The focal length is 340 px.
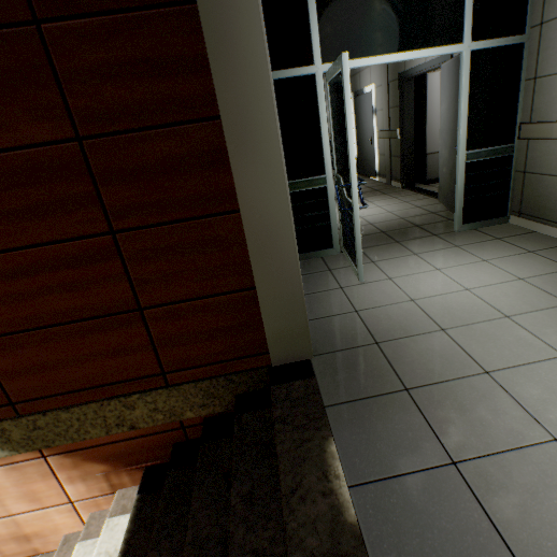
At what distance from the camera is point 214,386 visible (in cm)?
244

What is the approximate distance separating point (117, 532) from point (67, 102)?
2722 millimetres

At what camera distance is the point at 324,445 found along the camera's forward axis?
1748 millimetres

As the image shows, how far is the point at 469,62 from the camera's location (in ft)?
11.7

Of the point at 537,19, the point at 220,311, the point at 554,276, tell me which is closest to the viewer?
the point at 220,311

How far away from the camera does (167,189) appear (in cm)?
195

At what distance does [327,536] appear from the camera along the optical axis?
1362 millimetres

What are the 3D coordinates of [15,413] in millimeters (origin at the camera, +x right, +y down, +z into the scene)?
(-1765, 909, 2408)

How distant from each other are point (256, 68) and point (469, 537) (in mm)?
2241

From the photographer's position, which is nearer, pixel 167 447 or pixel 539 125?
pixel 167 447

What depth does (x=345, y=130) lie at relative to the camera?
119 inches

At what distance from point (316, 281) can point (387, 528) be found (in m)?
2.47

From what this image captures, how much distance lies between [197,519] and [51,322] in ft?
4.73

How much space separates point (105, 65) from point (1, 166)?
755mm

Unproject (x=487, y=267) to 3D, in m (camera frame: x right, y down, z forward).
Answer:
(2.05, -0.11, 3.26)

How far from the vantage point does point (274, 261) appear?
213 centimetres

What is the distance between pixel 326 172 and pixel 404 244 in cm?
132

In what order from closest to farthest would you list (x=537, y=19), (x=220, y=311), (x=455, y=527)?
(x=455, y=527)
(x=220, y=311)
(x=537, y=19)

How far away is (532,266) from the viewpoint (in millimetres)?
3130

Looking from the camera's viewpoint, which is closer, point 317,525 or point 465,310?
point 317,525

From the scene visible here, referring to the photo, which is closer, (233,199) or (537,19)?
(233,199)

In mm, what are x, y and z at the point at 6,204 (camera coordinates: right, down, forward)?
(-1447, -395, 1909)

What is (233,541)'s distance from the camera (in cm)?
158
